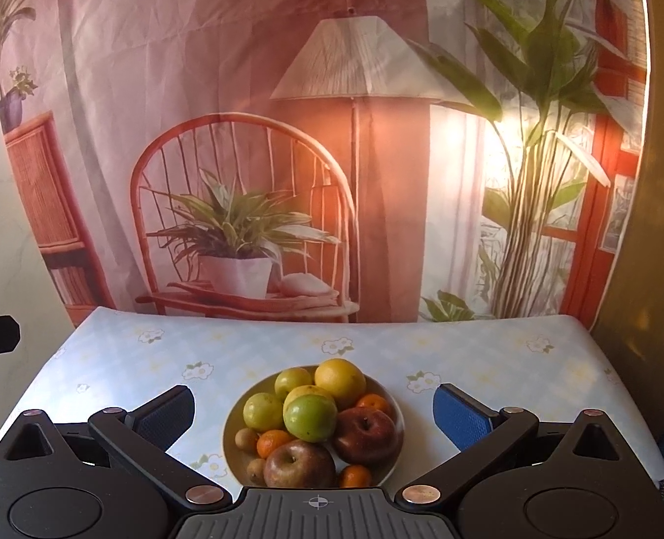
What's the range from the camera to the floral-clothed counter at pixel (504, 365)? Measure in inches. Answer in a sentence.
The camera's distance to the floral-clothed counter at pixel (504, 365) comes out to 18 inches.
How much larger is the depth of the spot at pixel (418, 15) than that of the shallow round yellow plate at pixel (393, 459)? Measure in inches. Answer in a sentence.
The extra depth of the spot at pixel (418, 15) over the shallow round yellow plate at pixel (393, 459) is 3 inches.
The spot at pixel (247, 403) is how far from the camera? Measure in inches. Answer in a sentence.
Seen from the camera, the spot at pixel (247, 403) lies at a depth of 15 inches.
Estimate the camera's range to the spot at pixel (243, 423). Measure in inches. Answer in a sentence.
The spot at pixel (243, 423) is at a depth of 15 inches.
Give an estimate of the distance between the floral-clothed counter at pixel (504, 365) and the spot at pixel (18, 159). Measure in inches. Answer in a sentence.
The actual distance between the floral-clothed counter at pixel (504, 365) and the spot at pixel (18, 159) is close to 38 inches.
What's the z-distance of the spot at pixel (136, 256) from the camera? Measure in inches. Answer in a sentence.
From where the picture was taken, the spot at pixel (136, 256) is about 26 inches away.
